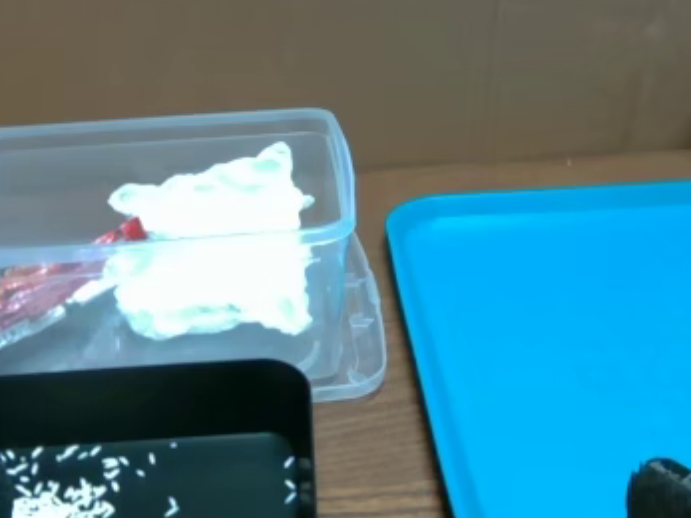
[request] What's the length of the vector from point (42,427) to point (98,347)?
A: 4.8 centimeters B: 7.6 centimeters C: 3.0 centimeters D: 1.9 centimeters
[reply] A: 4.8 centimeters
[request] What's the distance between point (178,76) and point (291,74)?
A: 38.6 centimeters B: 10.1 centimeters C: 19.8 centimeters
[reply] B: 10.1 centimeters
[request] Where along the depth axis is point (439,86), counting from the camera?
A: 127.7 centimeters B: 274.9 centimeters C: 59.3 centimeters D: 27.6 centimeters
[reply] C: 59.3 centimeters
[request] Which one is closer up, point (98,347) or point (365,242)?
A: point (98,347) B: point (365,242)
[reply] A: point (98,347)
